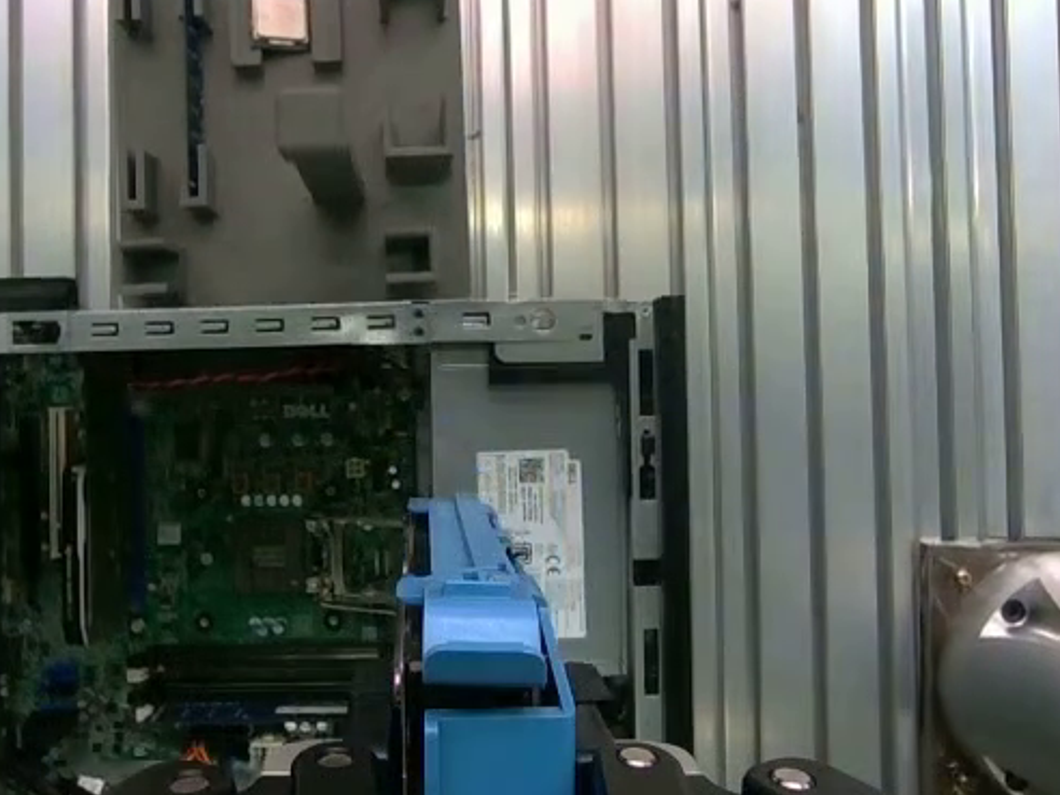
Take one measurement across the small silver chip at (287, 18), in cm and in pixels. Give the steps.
True size ≈ 3.1 cm
Opposite edges: (253, 18), (307, 18)
Apparent size = 307 − 253 = 54 px
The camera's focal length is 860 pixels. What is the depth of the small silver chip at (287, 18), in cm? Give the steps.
Depth = focal length × true size / apparent size = 860 × 3.1 / 54 = 49.4 cm
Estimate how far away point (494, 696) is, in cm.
12.8
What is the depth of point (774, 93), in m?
0.517
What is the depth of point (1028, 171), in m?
0.514
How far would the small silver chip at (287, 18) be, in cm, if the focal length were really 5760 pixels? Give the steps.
Depth = focal length × true size / apparent size = 5760 × 3.1 / 54 = 330.7 cm
